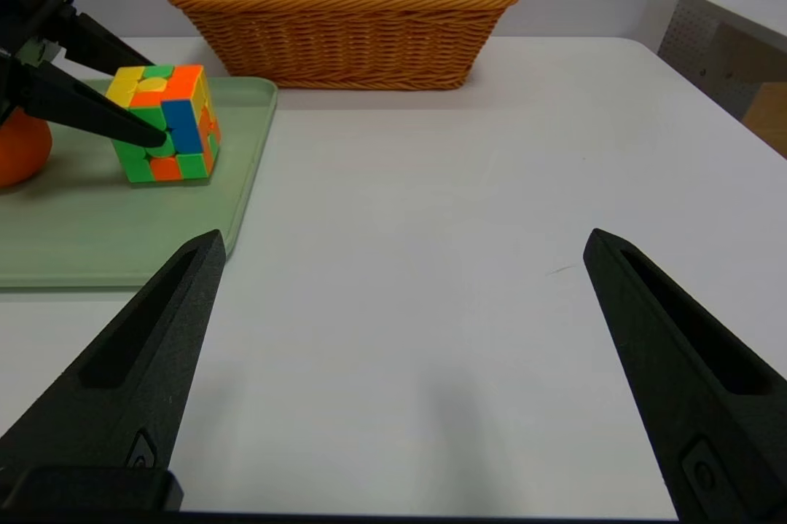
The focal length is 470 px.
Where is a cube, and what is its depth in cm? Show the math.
Pixel: (162, 92)
Edge pixels: (159, 65), (169, 181)
Span in pixels = sqrt((169 - 159)^2 + (181 - 65)^2) = 116 px
Actual span ≈ 7.6 cm
Distance = focal length * actual span / span in pixels = 470 * 7.6 / 116 = 30.8 cm
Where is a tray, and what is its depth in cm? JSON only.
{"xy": [78, 230], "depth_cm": 29.3}
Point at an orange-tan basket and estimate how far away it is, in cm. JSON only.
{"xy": [324, 44], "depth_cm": 41.0}
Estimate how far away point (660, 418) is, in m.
0.085
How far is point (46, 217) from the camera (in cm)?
30.3
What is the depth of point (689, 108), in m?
0.423
